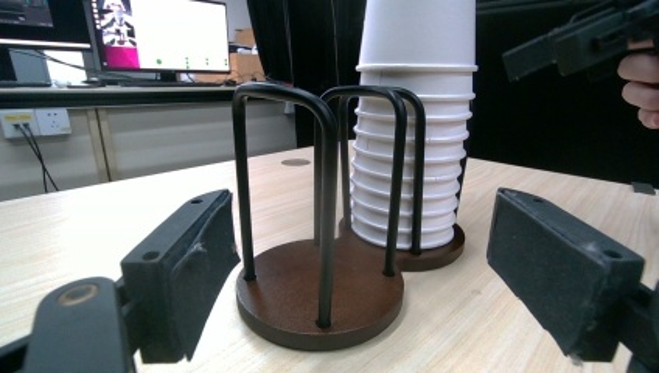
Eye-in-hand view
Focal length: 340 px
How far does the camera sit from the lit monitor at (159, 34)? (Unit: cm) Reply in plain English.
That's 127.0cm.

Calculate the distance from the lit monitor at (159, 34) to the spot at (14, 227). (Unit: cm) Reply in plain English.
Just about 119.2cm.

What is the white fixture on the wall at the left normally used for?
It is a power outlet, used for plugging in electrical devices.

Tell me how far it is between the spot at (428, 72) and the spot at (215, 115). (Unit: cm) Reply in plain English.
Around 150.0cm, point to point.

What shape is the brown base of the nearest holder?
Round, like a disc

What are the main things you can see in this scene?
Cup holders, stacked white cups, table, monitors, gripper jaws

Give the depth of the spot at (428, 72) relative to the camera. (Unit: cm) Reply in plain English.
The camera is 21.9cm from the spot at (428, 72).

